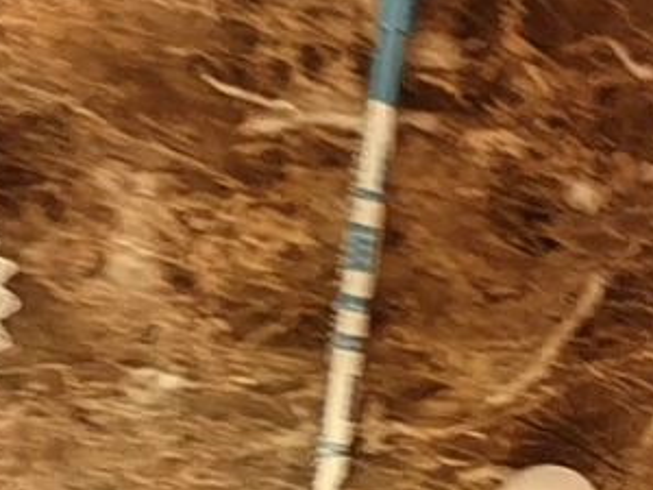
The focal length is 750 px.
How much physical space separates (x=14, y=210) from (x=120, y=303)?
0.132 ft

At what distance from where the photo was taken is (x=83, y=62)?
0.19 meters

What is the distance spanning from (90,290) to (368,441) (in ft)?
0.26

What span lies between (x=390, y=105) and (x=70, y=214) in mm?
87

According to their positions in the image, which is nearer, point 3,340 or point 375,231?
point 375,231

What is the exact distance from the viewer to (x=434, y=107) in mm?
178

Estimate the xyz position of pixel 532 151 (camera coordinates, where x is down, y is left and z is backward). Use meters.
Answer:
(-0.023, -0.050, -0.175)

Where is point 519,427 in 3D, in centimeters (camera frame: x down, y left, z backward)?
(4.5, -4.7, -17.5)

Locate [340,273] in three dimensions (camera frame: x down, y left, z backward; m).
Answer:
(0.007, -0.003, -0.180)

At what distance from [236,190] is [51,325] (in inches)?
2.43

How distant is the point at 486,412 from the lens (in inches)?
6.92

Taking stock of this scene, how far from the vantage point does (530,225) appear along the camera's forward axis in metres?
0.17

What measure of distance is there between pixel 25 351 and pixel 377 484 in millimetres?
99

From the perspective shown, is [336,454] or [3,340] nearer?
[336,454]

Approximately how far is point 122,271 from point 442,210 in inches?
3.22

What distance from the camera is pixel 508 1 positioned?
0.18 meters

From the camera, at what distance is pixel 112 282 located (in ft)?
0.61

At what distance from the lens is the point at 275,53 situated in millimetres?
183

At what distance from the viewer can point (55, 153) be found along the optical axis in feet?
0.62

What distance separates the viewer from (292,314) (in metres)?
0.18
